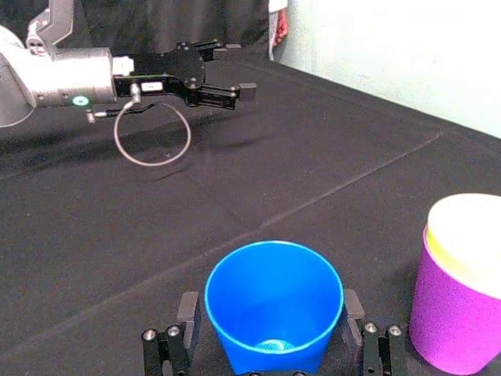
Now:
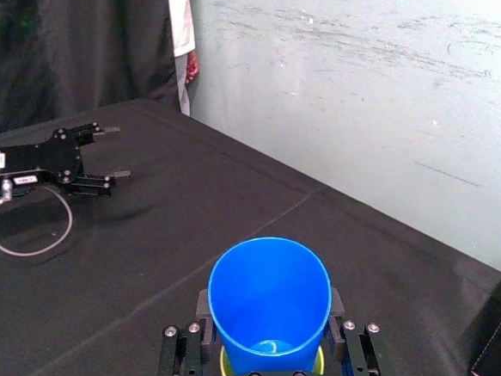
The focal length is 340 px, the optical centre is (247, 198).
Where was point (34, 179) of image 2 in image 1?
[160, 86]
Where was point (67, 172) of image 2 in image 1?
[193, 79]
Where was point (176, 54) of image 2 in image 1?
[270, 10]
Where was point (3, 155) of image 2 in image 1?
[131, 60]
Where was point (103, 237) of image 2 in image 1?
[218, 161]
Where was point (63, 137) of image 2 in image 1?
[186, 48]
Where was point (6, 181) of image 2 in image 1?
[134, 86]
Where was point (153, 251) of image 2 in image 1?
[273, 174]
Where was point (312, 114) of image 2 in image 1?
[421, 68]
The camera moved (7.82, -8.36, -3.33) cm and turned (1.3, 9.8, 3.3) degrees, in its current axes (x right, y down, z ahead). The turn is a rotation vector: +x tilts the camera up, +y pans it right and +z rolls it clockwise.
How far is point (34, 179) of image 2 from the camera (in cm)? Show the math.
Match in image 1: (160, 86)
Lens distortion: small
With the camera's turn undone = (160, 86) rotated by (-1.3, -9.8, -3.3) degrees = (89, 95)
Parallax in y = 95 - 179 = -84 px
Pixels from centre = 95 - 198 = -103 px
Depth = (focal length * move down - pixels from centre * move ahead) / parallax = (340 * (-8.36) - (-103) * (-3.33)) / (-84) = (-2842.4 - 342.99) / (-84) = -3185.39 / (-84) = 37.9 cm
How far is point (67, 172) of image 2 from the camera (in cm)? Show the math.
Match in image 1: (193, 79)
Lens distortion: small
With the camera's turn undone = (193, 79) rotated by (-1.3, -9.8, -3.3) degrees = (125, 88)
Parallax in y = 88 - 172 = -84 px
Pixels from centre = 88 - 198 = -110 px
Depth = (focal length * move down - pixels from centre * move ahead) / parallax = (340 * (-8.36) - (-110) * (-3.33)) / (-84) = (-2842.4 - 366.3) / (-84) = -3208.7 / (-84) = 38.2 cm
